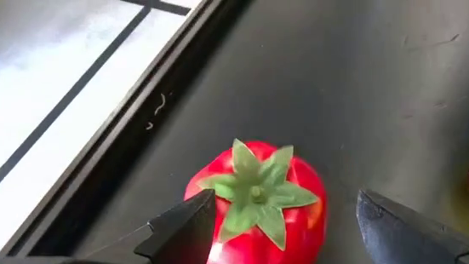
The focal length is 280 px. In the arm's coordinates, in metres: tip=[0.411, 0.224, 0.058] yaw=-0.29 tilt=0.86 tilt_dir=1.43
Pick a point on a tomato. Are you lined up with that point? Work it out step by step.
Tomato: pixel (256, 211)
Where the gripper would land if lowered vertically: (291, 206)
Gap right in the image ≈ -0.014 m
Gap up in the image ≈ -0.001 m
Image right, in the arm's axes = (cos(yaw), sin(yaw)) = (cos(-0.29), sin(-0.29)) = (0.958, -0.286)
Image up, in the arm's axes = (-sin(yaw), cos(yaw)) = (0.286, 0.958)
Move = gap right * image right + gap up * image up = -0.014 * (0.958, -0.286) + (-0.001) * (0.286, 0.958) = (-0.014, 0.003) m
Goal = tip + move = (0.411, 0.224) + (-0.014, 0.003) = (0.397, 0.227) m
Length of the move = sqrt((-0.014)^2 + 0.003^2) = 0.014 m
Lined up (within 0.02 m)? 0.014 < 0.02, so yes
